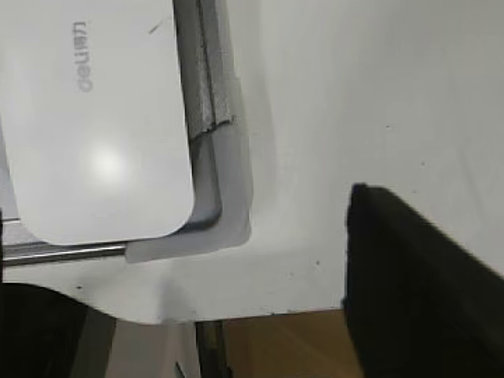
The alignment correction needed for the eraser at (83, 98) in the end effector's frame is 2.7 centimeters left and 2.3 centimeters down.
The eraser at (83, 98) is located 11.1 centimeters from the end effector's fingertips.
